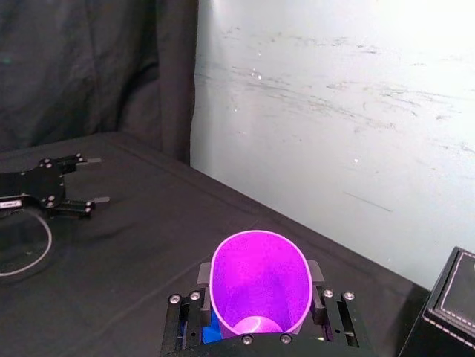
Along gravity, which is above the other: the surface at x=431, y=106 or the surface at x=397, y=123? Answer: The surface at x=431, y=106
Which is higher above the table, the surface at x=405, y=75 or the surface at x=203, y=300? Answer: The surface at x=405, y=75
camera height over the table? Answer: 31 cm
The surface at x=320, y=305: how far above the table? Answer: 19 cm
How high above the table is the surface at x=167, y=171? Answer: 0 cm
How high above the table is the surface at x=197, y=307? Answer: 19 cm
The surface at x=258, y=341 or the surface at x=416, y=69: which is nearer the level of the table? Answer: The surface at x=258, y=341
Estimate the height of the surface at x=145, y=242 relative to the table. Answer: 0 cm
